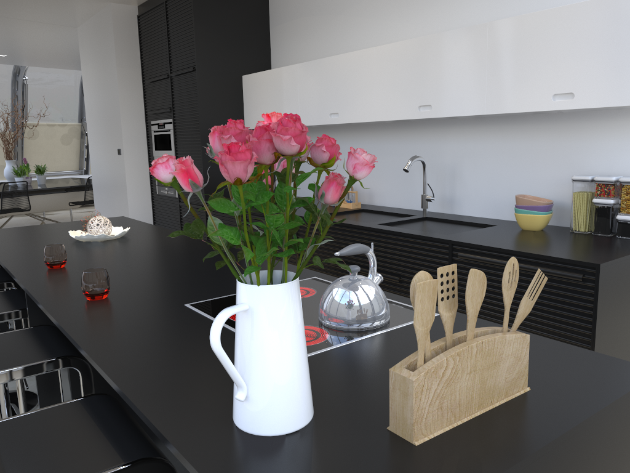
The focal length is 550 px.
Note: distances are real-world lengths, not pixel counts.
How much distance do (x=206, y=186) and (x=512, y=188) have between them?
289 cm

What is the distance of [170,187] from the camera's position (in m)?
5.90

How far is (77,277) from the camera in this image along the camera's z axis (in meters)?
2.30

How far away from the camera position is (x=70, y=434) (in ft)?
4.16

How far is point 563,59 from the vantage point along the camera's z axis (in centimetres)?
279

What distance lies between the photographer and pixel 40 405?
2243 millimetres

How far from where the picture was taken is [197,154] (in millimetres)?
5253

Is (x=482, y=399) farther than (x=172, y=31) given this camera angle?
No

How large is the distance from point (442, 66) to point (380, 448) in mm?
2894

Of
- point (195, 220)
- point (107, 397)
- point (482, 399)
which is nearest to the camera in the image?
point (195, 220)

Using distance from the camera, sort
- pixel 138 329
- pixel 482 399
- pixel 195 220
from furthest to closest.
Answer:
pixel 138 329 > pixel 482 399 > pixel 195 220

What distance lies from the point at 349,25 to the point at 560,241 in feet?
8.72

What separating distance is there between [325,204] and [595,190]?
2426mm

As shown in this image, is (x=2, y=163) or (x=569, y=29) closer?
(x=569, y=29)

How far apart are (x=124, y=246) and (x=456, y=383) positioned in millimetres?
2344

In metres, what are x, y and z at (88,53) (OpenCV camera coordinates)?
(-2.80, -2.26, 6.75)

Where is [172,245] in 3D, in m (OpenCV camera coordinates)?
(-0.77, 0.05, 2.97)

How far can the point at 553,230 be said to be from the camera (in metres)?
3.14

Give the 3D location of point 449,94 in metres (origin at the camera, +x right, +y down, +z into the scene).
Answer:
(0.83, -0.88, 3.38)

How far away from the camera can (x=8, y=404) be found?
2441 mm

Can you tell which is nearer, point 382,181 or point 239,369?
point 239,369

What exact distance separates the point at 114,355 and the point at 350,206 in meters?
3.07

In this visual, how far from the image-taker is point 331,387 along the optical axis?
1.22 meters
